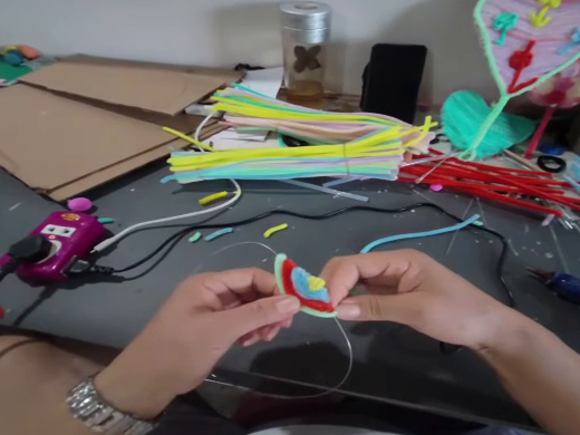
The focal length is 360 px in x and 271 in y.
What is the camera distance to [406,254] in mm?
239

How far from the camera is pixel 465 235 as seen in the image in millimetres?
430

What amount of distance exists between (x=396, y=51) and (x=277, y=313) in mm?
516

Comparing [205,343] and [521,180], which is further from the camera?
[521,180]

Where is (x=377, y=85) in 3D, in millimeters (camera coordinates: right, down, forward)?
(130, -258, 549)

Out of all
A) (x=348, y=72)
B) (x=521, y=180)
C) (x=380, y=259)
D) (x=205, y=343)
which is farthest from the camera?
(x=348, y=72)

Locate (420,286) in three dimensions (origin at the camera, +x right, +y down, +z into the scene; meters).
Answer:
(0.085, 0.060, 0.229)

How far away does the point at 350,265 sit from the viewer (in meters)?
0.240

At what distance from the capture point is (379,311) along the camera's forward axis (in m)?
0.227

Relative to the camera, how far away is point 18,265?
36.6cm

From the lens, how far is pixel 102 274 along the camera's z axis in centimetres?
38.9

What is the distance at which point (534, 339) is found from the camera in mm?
222

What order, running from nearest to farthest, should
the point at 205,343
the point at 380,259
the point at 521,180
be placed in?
the point at 205,343, the point at 380,259, the point at 521,180

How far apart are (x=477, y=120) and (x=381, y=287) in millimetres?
435

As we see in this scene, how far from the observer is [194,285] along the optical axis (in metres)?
0.241

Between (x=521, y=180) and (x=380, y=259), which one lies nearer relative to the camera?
(x=380, y=259)

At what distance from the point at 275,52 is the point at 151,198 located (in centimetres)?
40.8

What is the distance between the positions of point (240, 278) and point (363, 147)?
306 mm

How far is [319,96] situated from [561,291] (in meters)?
0.496

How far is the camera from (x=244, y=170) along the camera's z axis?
47.6cm

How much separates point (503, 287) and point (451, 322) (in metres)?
0.208

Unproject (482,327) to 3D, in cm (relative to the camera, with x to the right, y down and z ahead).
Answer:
(12.0, 9.1, 21.6)
